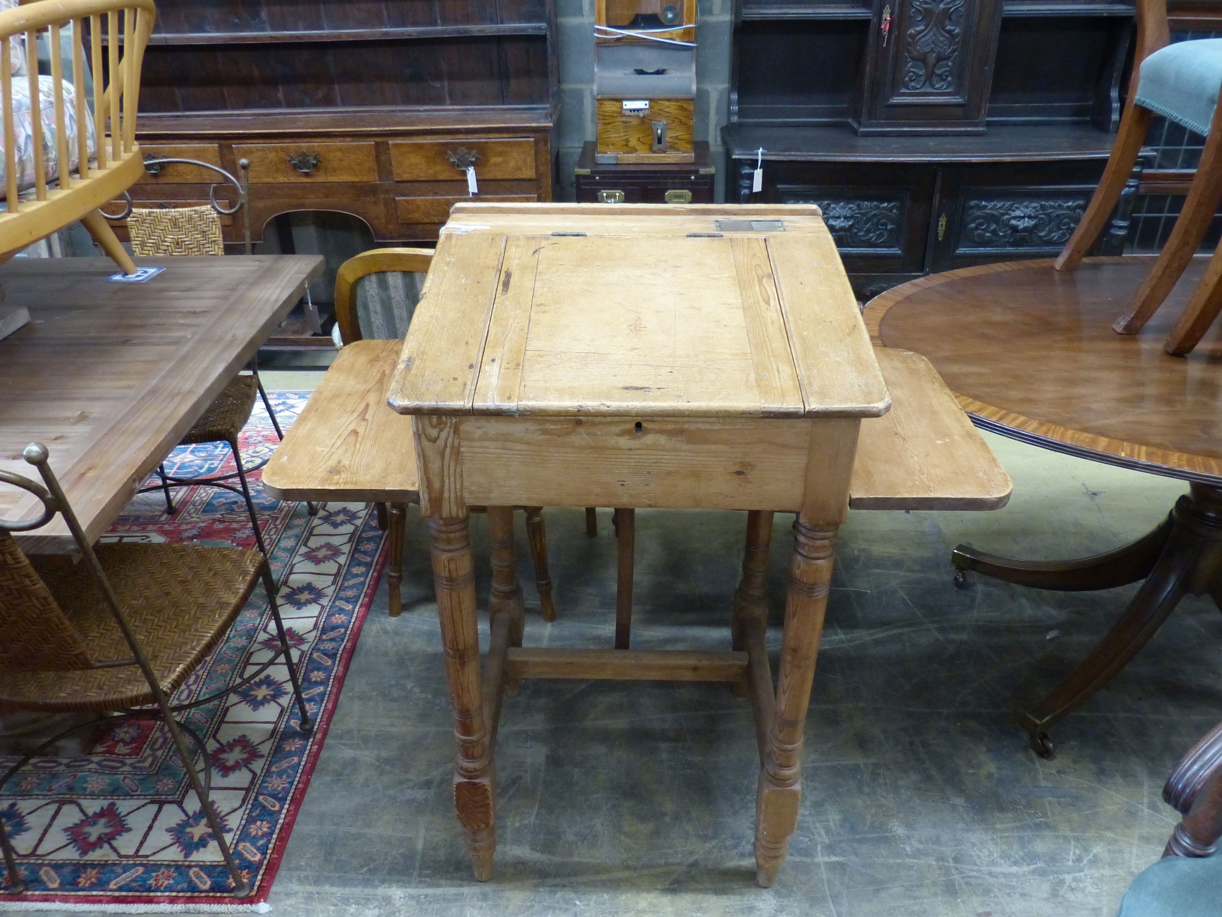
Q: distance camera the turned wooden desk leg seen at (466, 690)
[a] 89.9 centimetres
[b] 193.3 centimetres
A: b
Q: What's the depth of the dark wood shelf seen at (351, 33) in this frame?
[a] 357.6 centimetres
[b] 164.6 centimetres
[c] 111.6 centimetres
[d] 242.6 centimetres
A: a
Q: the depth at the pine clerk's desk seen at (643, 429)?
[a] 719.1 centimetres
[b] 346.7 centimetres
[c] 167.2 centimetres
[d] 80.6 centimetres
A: c
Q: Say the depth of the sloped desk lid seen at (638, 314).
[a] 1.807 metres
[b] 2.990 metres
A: a
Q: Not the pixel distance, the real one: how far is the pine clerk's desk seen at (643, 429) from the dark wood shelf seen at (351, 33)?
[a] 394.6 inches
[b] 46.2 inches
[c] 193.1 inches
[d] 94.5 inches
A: d
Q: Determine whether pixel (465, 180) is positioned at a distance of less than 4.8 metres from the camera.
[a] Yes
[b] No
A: a
